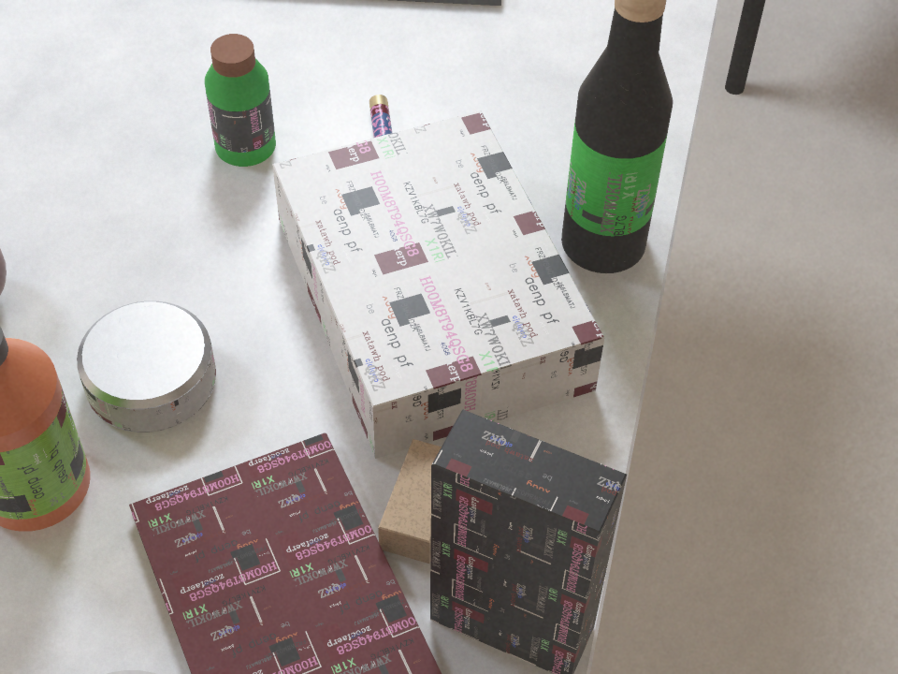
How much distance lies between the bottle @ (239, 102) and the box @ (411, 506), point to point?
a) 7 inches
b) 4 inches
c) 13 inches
c
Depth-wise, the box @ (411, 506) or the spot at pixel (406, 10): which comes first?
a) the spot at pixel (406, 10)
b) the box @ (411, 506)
b
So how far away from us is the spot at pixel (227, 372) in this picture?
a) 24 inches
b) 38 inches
b
